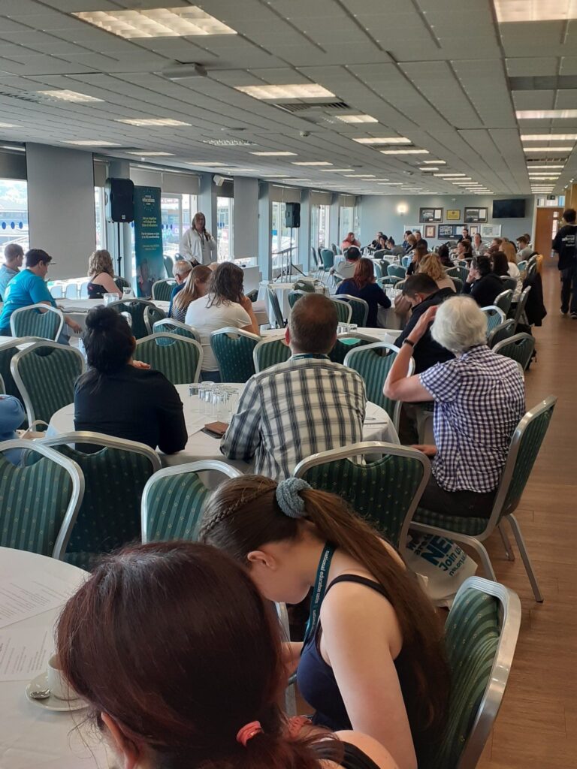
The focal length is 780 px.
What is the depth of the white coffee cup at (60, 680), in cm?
146.1
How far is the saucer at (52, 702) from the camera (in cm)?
147.1
